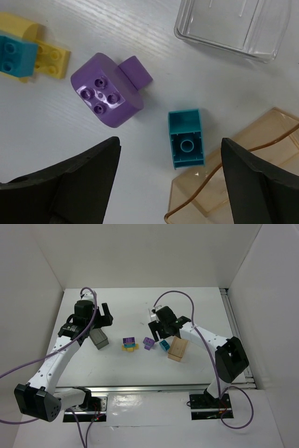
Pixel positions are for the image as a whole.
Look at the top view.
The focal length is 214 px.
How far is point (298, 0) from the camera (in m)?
0.207
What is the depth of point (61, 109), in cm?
24.1
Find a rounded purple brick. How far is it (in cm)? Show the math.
Pixel: (108, 92)
Endpoints: (91, 57), (137, 111)
Size in the image = √((137 - 91)² + (111 - 57)²) = 71 px
Real size ≈ 5.9 cm
Distance from the camera = focal length × real size / size in the image = 214 × 5.9 / 71 = 17.8 cm
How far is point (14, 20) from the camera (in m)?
0.200
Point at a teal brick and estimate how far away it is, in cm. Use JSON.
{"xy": [187, 140], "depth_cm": 20.5}
